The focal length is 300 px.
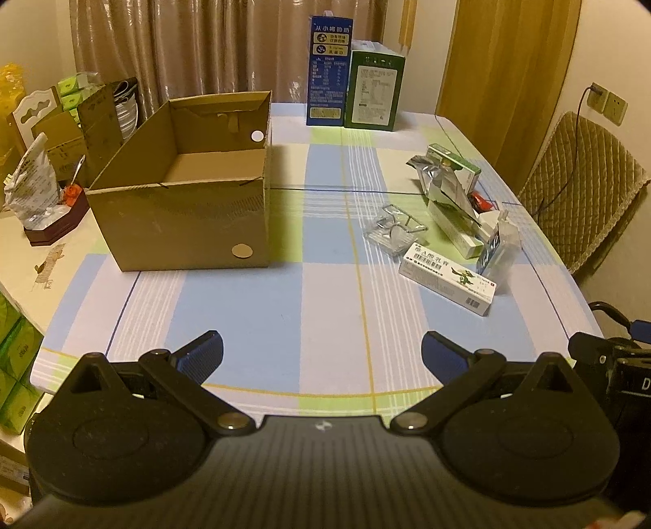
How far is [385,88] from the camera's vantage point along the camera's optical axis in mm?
626

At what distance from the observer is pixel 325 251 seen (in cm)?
41.0

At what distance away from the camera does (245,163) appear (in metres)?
0.538

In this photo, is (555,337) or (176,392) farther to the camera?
(555,337)

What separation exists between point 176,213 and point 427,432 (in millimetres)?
313

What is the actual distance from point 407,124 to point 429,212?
1.416 ft

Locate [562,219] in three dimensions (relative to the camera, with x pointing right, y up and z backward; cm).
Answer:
(77.9, 13.3, -75.8)

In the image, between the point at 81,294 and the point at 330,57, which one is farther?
the point at 330,57

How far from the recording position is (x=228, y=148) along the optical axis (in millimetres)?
556

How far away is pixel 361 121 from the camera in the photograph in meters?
0.691

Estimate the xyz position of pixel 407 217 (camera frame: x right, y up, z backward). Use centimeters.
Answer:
(13.6, 6.9, -47.6)

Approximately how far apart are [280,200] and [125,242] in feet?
0.831

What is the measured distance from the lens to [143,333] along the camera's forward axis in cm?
30.0

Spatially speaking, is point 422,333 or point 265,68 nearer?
point 422,333

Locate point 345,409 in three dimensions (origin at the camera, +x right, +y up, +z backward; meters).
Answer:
(0.021, -0.144, -0.267)

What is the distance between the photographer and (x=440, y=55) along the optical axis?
676 millimetres

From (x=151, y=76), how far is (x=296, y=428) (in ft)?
5.779

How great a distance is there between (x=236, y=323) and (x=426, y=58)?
35.92 inches

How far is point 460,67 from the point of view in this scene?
0.750 m

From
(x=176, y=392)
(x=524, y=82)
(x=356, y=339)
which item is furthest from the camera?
(x=524, y=82)

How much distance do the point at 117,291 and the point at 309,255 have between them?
26.8 cm

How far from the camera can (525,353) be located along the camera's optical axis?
0.309m

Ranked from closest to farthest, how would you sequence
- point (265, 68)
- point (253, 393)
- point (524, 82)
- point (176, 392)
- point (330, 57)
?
point (176, 392) → point (253, 393) → point (330, 57) → point (524, 82) → point (265, 68)
